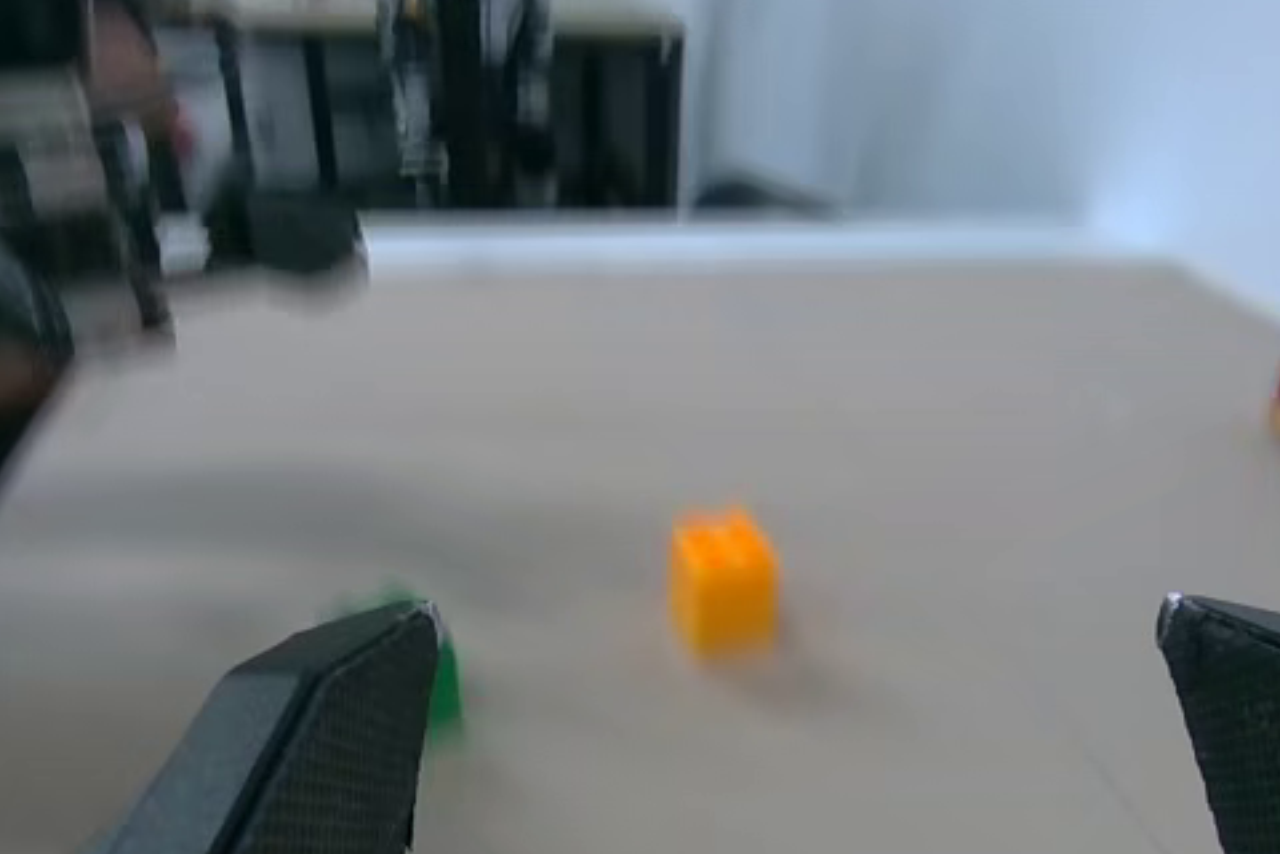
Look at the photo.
Operator: 60 mm wide hole, the yellow cube at x=726, y=583 pass or not
Yes or no?
Robot: yes
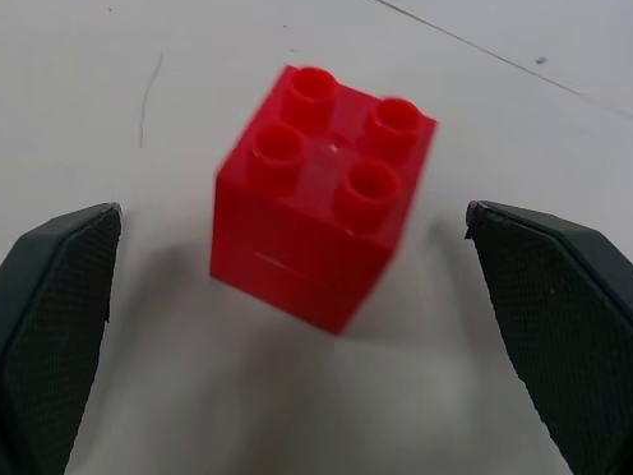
Operator: 70 mm wide hole, the red cube at x=323, y=194 pass or not
Yes or no?
Robot: yes
